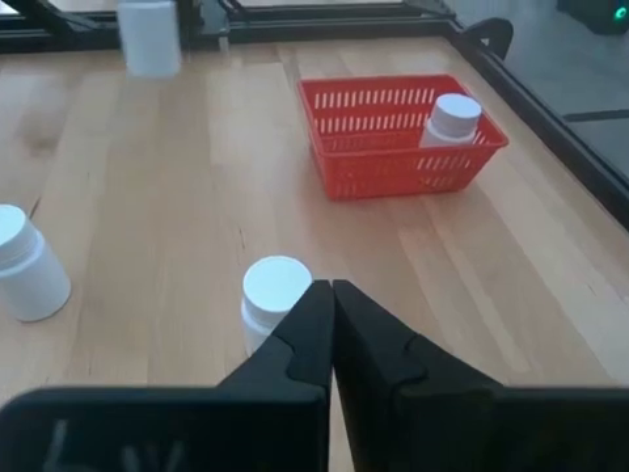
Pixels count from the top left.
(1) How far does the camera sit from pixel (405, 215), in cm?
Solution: 36.5 centimetres.
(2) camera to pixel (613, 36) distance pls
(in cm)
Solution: 298.8 centimetres.
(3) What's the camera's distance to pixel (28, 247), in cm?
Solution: 24.0 centimetres.
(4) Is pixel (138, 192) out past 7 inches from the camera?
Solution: Yes.
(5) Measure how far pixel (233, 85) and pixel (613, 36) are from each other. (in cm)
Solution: 348.4 centimetres.
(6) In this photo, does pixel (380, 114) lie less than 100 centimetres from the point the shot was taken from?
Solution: Yes.
